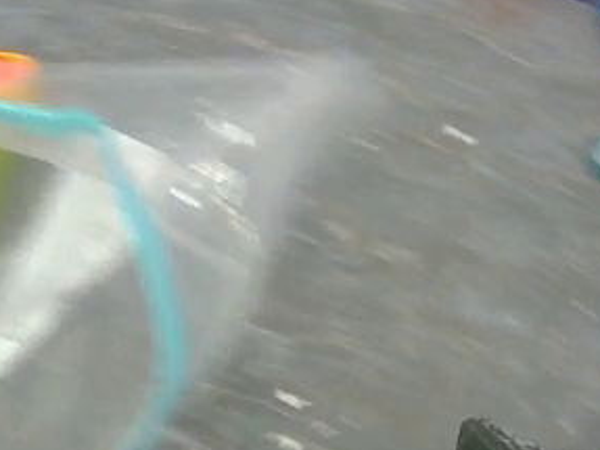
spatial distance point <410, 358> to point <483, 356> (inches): 1.4
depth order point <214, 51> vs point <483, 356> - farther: point <214, 51>
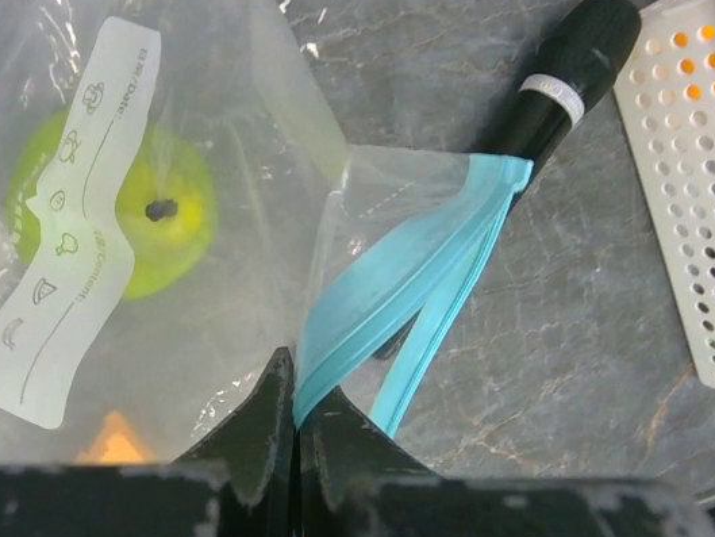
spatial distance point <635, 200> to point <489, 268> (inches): 4.9
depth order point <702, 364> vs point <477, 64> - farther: point <702, 364>
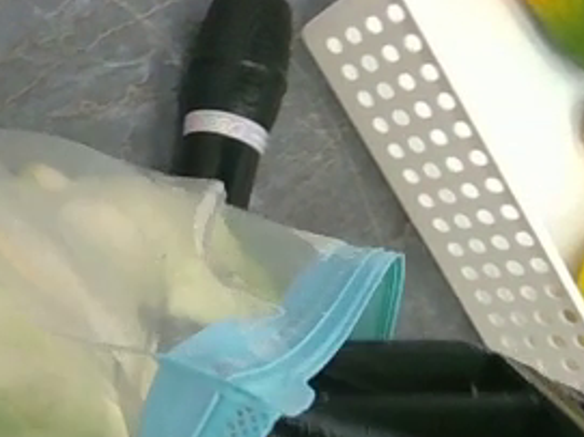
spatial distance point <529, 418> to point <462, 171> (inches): 11.2
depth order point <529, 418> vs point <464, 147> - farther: point <464, 147>
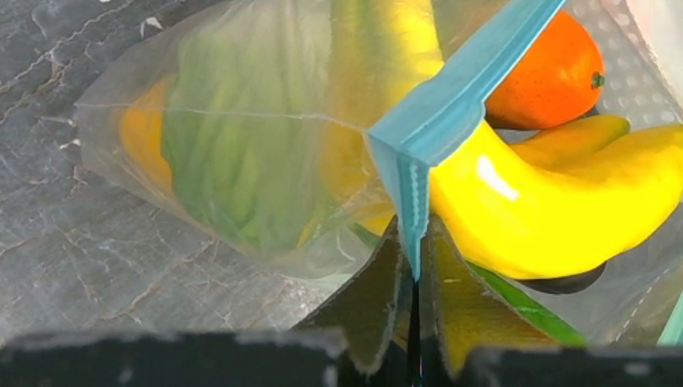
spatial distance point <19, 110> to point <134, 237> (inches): 3.2
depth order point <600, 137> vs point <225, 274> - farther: point <225, 274>
